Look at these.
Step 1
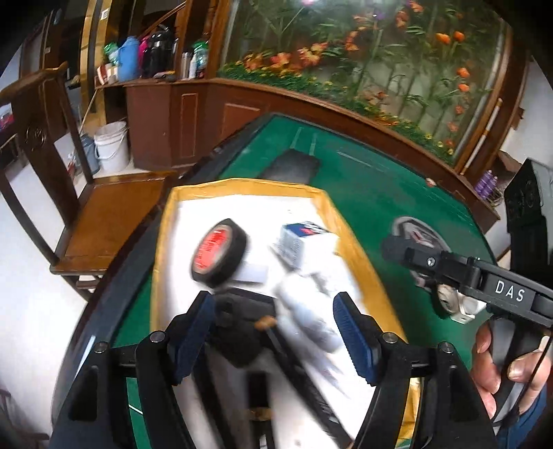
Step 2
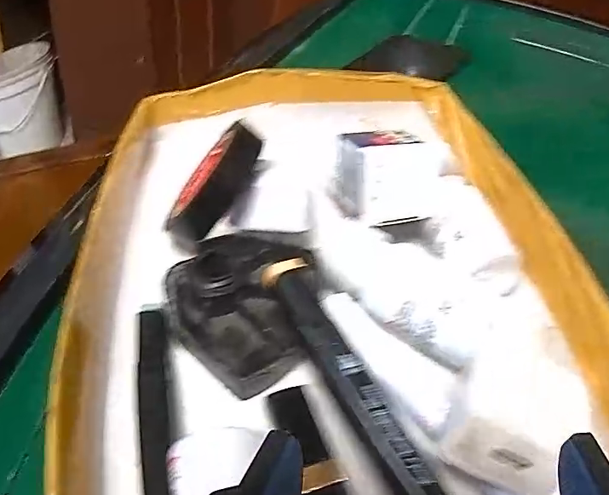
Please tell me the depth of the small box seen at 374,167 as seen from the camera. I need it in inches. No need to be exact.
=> 9
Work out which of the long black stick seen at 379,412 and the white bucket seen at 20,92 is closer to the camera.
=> long black stick
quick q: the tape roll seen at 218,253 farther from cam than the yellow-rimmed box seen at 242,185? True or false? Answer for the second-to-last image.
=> False
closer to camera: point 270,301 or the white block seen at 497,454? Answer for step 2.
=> white block seen at 497,454
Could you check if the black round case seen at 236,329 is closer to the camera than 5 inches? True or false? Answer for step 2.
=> False
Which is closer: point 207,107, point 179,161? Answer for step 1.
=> point 207,107
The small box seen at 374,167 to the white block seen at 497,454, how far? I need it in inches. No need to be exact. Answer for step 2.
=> 5
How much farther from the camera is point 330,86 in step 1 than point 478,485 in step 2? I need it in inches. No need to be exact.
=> 33
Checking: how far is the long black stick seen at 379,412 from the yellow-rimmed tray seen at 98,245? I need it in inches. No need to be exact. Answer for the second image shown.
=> 5
